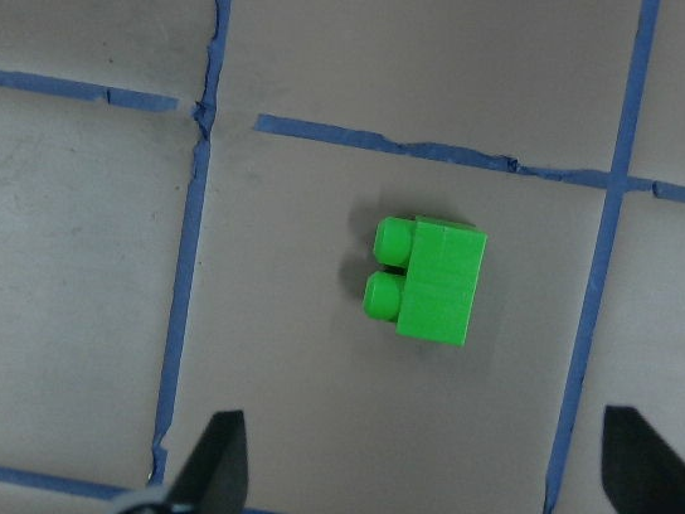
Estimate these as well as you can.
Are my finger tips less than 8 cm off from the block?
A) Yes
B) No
B

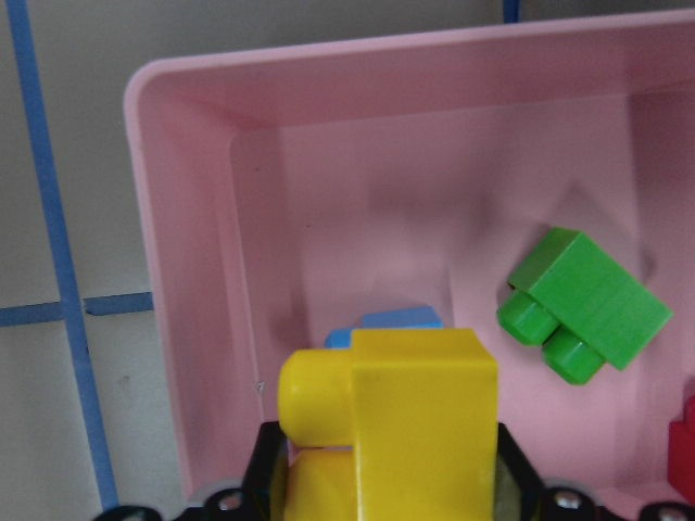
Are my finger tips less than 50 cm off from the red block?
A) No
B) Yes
B

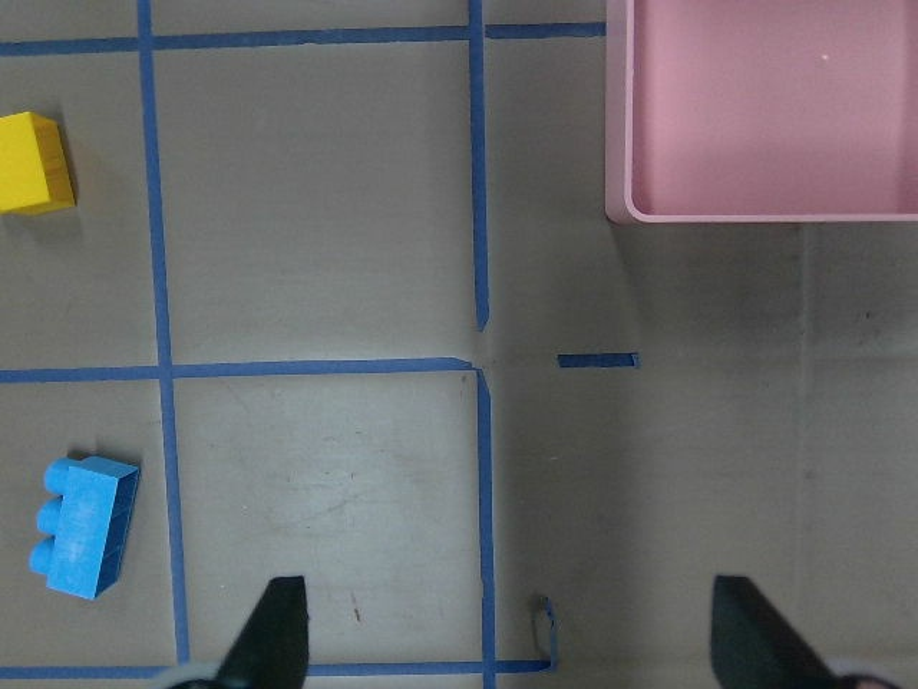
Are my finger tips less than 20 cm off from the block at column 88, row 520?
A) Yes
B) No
B

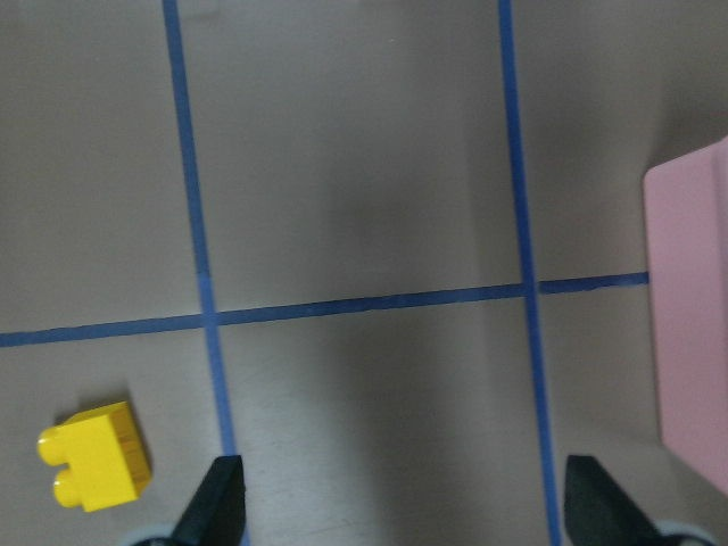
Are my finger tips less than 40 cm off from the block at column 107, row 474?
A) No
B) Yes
B

